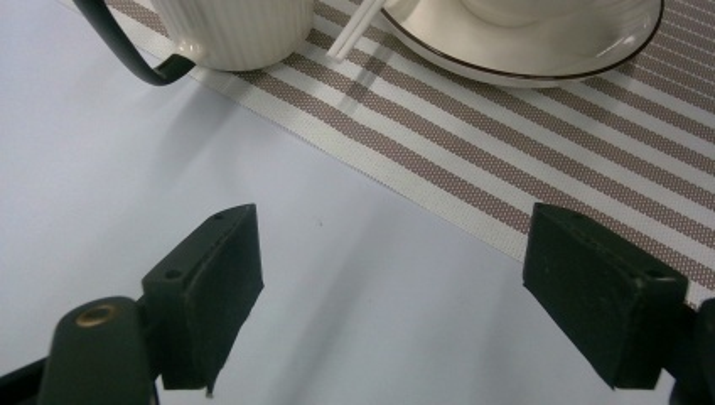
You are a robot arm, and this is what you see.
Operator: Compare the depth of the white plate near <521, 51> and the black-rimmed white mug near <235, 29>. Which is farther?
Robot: white plate
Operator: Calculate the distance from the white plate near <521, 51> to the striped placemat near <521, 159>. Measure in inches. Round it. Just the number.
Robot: 3
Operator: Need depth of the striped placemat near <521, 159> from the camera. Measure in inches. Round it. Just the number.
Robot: 8
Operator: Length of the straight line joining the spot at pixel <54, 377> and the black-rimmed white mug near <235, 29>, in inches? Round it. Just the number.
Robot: 7
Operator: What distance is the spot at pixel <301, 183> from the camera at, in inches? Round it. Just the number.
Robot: 7
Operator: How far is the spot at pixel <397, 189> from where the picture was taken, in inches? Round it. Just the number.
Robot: 7
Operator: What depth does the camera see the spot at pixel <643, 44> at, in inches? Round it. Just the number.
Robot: 8
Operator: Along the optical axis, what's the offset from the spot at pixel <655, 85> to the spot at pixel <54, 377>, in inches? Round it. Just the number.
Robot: -7
